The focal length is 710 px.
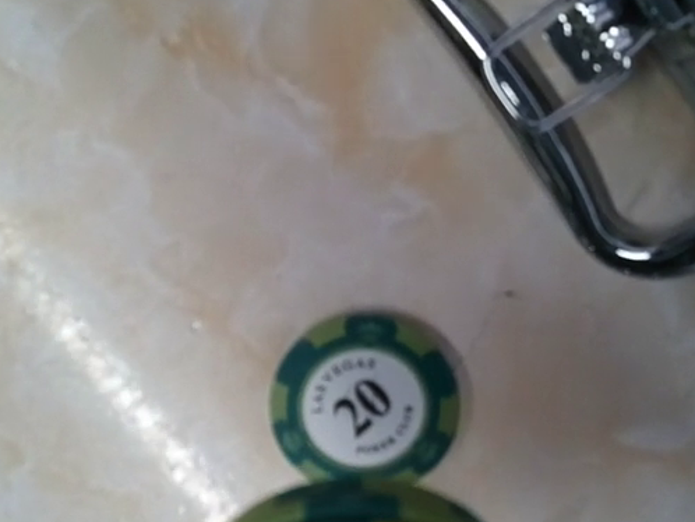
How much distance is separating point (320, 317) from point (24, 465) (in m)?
0.08

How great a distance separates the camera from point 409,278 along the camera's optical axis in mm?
153

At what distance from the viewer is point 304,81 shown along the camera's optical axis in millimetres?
147

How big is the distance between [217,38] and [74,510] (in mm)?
113

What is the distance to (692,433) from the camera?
6.30 inches

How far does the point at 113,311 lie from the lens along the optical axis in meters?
0.15

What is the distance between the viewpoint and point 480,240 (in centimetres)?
15.3

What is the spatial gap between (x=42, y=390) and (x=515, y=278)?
0.11 metres

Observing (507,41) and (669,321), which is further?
(669,321)

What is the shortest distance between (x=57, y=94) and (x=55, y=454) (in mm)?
82

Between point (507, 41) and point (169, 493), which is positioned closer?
point (507, 41)

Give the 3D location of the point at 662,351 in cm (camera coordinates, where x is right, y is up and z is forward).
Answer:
(7.3, -2.1, 15.7)

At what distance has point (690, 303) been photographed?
0.16m

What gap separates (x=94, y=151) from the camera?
14.7 cm

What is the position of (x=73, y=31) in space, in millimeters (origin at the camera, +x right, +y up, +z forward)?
(-59, 50, 144)

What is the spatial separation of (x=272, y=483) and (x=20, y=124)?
3.85 inches

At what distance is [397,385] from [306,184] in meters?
0.05

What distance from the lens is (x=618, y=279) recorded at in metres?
0.15

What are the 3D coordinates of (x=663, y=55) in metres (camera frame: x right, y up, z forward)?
(0.069, 0.045, 0.145)

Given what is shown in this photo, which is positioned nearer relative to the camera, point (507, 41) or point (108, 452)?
point (507, 41)

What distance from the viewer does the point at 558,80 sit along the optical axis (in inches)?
5.76
